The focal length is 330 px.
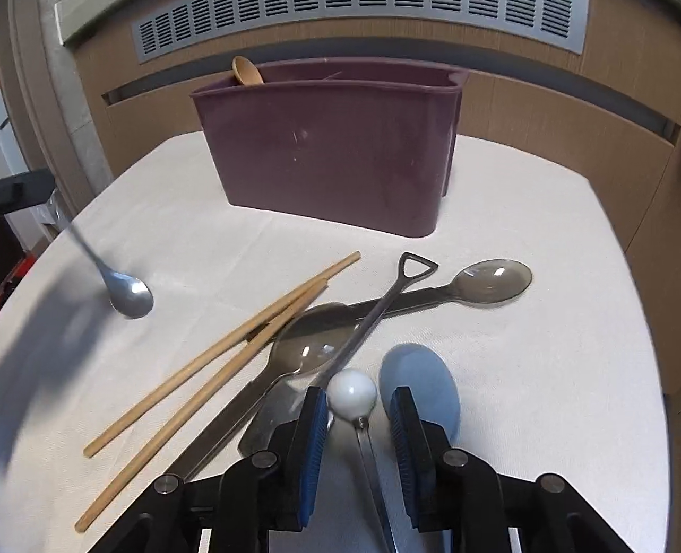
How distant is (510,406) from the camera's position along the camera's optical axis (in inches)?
5.15

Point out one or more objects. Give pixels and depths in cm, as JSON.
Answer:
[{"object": "purple divided utensil holder", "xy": [328, 166], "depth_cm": 20.3}, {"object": "wooden spoon", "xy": [247, 71], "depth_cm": 22.8}, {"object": "shovel-handled utensil", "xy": [387, 298], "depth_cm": 18.0}]

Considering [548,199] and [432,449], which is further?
[548,199]

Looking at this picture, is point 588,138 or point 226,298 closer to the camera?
point 226,298

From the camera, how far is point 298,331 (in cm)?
16.9

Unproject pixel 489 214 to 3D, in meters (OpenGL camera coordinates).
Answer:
(0.116, 0.051, -0.235)

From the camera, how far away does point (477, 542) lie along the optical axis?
0.042 meters

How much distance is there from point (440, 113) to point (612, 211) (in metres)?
0.329

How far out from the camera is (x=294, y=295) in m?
0.187

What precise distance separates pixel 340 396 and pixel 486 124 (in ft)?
1.099

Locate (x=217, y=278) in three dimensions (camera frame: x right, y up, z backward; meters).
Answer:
(-0.082, 0.000, -0.207)

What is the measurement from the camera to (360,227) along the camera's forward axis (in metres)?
0.230

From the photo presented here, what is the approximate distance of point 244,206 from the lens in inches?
10.35

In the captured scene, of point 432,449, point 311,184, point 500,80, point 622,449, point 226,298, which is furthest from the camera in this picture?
point 500,80

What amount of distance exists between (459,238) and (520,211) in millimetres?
74

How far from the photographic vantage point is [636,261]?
12.84 inches

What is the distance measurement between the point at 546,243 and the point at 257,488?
0.241 metres

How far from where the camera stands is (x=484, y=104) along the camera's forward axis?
0.301 m
